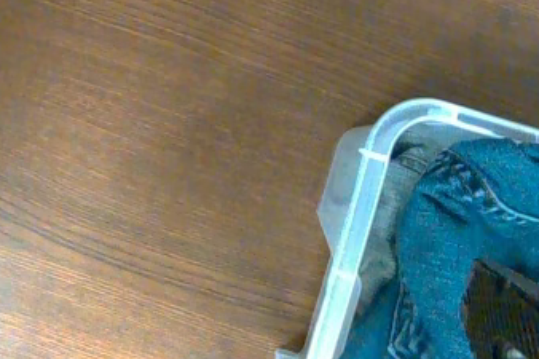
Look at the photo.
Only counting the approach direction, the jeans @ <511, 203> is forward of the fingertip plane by 12 cm.
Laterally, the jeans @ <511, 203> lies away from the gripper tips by 14 cm to the right.
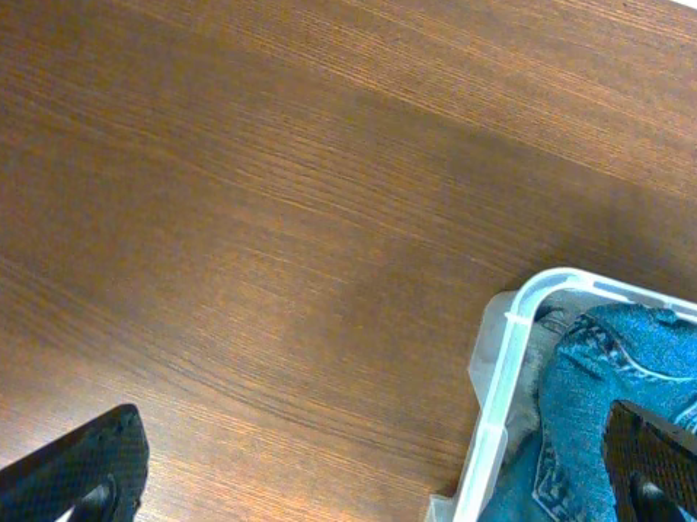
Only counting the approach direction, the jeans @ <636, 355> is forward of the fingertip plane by 12 cm.
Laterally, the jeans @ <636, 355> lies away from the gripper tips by 13 cm to the right.
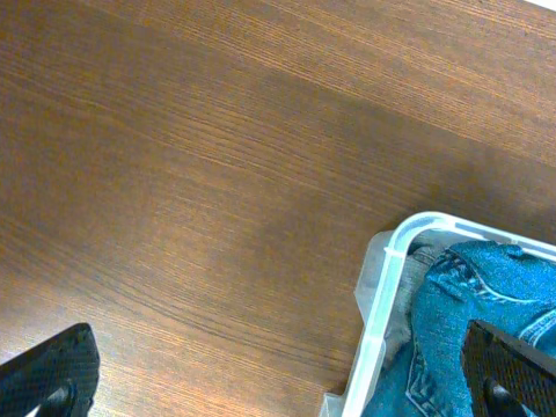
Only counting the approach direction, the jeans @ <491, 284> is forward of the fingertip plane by 12 cm.
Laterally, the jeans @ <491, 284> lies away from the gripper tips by 13 cm to the right.
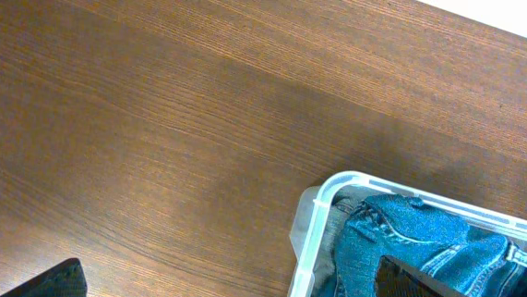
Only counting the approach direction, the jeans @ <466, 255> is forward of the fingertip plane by 14 cm.
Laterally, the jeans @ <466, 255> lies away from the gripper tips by 21 cm to the right.
